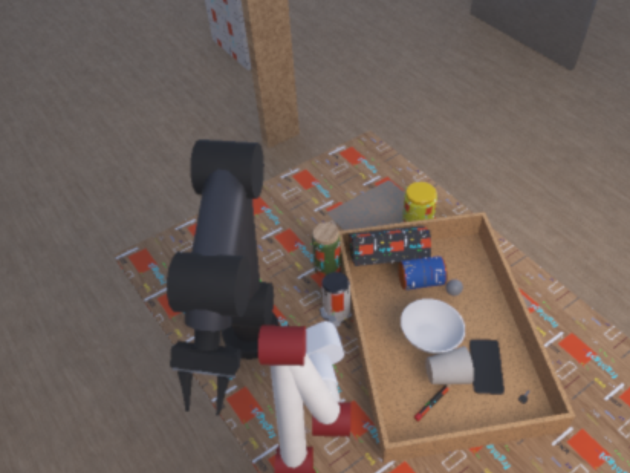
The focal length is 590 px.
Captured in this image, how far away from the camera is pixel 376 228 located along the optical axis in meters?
1.531

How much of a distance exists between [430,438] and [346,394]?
0.761 ft

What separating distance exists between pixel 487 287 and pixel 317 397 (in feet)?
2.313

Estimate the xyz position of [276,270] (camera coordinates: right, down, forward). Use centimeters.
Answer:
(-10.2, 9.0, 155.1)

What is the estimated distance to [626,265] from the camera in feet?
8.133

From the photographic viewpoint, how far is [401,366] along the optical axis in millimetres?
1330

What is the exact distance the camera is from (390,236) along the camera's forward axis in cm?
146.0

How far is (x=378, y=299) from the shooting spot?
4.806ft

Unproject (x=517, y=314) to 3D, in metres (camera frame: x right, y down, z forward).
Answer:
(0.489, 0.188, 1.375)

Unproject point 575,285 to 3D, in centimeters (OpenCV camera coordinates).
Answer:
(110.8, 20.7, 242.0)

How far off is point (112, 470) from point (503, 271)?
1478mm

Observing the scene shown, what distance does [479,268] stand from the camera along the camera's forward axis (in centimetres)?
151.5

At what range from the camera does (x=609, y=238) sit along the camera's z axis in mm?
2591

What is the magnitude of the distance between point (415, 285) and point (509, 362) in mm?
291

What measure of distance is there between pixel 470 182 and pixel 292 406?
2.168 m

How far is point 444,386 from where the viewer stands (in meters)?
1.273

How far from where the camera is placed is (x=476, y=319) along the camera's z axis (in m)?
1.408
